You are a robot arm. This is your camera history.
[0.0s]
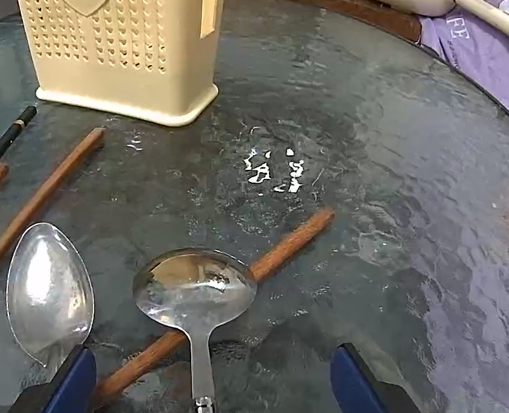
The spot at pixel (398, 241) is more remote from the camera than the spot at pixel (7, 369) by 3 inches.
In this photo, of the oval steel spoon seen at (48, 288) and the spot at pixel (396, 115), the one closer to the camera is the oval steel spoon seen at (48, 288).
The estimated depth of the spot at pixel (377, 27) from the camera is 20 inches.
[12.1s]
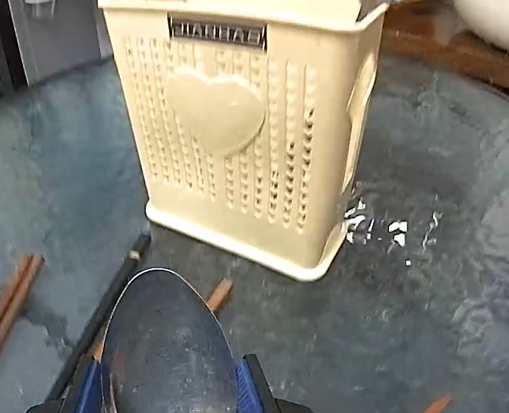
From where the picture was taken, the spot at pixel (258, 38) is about 8 inches away.
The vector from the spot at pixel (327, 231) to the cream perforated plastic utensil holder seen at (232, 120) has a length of 3 inches.
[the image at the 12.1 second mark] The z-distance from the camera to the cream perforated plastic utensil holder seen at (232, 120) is 9 inches.
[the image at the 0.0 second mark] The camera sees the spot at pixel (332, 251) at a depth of 7 inches.
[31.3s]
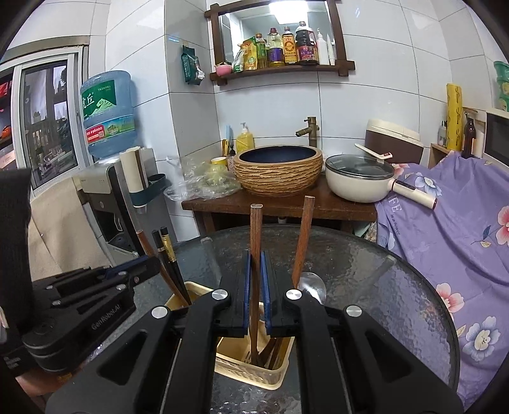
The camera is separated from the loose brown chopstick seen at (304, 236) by 6 inches.
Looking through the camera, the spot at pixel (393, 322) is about 10 inches away.
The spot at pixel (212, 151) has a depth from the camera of 42 inches.
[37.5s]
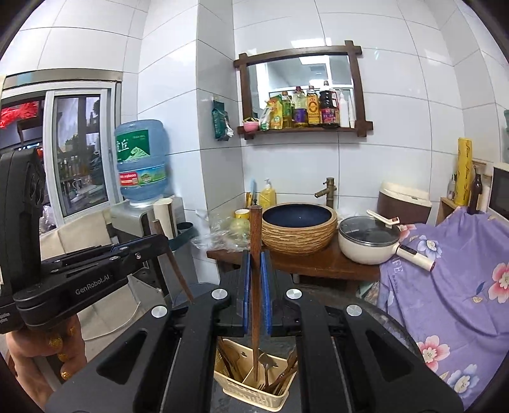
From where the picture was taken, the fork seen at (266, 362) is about 10 inches away.
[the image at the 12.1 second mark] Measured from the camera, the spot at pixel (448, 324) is 10 inches away.
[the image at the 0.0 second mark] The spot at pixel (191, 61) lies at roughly 8 inches from the camera.
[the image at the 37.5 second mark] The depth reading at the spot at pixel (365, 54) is 28 inches.
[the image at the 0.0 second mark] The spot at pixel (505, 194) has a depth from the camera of 10 inches.
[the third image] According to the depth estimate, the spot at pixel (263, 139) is 42 inches from the camera.
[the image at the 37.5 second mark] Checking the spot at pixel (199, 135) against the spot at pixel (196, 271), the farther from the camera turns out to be the spot at pixel (196, 271).
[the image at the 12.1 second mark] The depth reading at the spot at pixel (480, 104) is 19 inches.
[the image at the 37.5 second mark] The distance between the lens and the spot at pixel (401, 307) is 19 inches.
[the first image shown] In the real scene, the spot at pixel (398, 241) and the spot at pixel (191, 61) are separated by 6 inches, point to point.
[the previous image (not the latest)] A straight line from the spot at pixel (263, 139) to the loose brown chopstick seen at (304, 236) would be 39 inches long.
